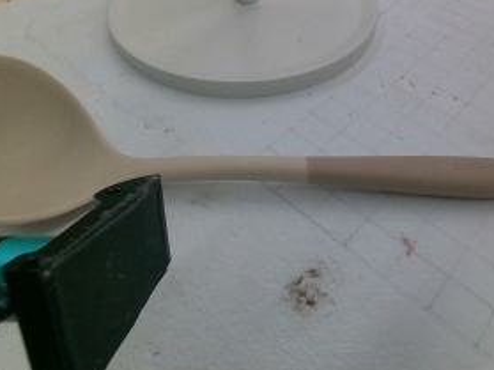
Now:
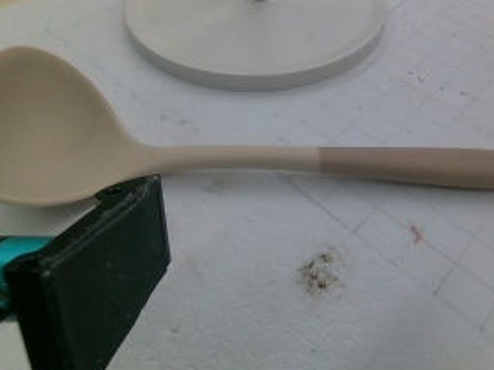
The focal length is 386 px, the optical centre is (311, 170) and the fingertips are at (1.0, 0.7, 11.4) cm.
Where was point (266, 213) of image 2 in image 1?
[252, 227]
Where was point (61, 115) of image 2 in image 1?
[38, 127]
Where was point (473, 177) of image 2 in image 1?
[466, 187]
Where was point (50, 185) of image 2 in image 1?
[25, 200]
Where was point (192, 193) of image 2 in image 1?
[176, 207]
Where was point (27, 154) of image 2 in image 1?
[1, 169]
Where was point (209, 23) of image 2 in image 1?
[195, 28]
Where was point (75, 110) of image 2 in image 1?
[53, 121]
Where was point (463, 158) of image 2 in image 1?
[455, 166]
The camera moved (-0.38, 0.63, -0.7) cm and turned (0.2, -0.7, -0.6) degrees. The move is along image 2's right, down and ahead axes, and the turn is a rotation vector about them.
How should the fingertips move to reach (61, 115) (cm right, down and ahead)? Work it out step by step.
Same point in image 1: (38, 127)
Lens distortion: small
Corrected for the turn = (38, 127) rotated by (-0.2, 0.7, 0.6) degrees = (46, 126)
Parallax in x = 46 − 61 = -15 px
Pixels from centre = 46 − 311 = -265 px
Depth = (focal length × move right − pixels from centre × move ahead) ÷ parallax = (386 × (-0.38) − (-265) × (-0.7)) ÷ (-15) = (-146.68 − 185.5) ÷ (-15) = -332.18 ÷ (-15) = 22.1 cm
Right of the camera ≈ -14.5 cm
Down from the camera ≈ -3.2 cm
Offset = (right, down, depth) − fingertips = (-14.5, -3.2, 22.1) − (1.0, 0.7, 11.4) = (-15.5, -3.9, 10.7) cm
Between the fingers? no
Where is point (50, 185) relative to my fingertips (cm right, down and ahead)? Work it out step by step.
Same point in image 1: (25, 200)
Lens distortion: small
Corrected for the turn = (25, 200) rotated by (-0.2, 0.7, 0.6) degrees = (32, 198)
Parallax in x = 32 − 50 = -18 px
Pixels from centre = 32 − 311 = -279 px
Depth = (focal length × move right − pixels from centre × move ahead) ÷ parallax = (386 × (-0.38) − (-279) × (-0.7)) ÷ (-18) = (-146.68 − 195.3) ÷ (-18) = -341.98 ÷ (-18) = 19.0 cm
Right of the camera ≈ -13.0 cm
Down from the camera ≈ 0.7 cm
Offset = (right, down, depth) − fingertips = (-13.0, 0.7, 19.0) − (1.0, 0.7, 11.4) = (-14.0, 0.0, 7.6) cm
Between the fingers? no
